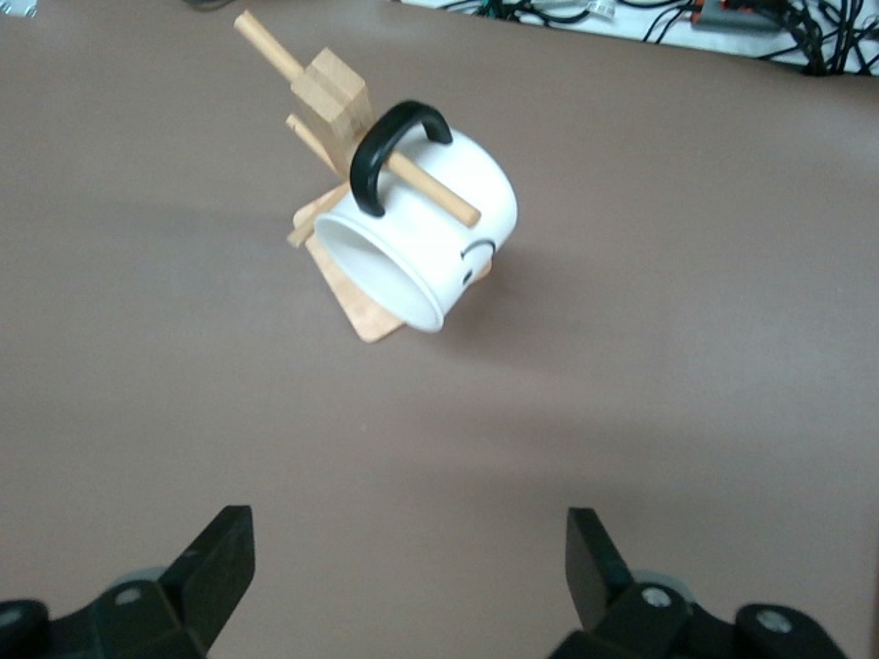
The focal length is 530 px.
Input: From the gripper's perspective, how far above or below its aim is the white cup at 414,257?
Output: Up by 0.092 metres
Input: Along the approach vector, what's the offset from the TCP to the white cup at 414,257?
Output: Roughly 0.117 metres
